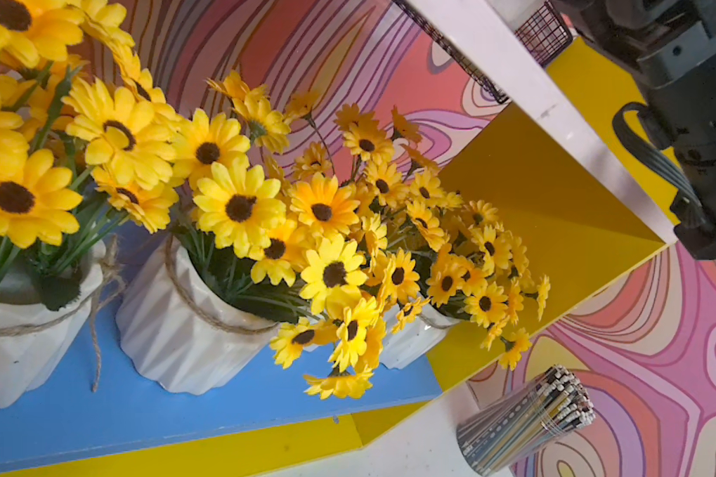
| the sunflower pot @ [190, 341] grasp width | 0.082 m. |
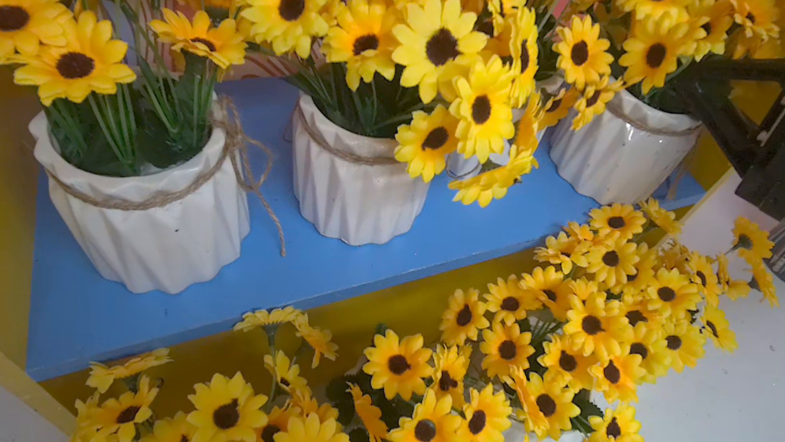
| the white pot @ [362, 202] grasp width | 0.083 m. |
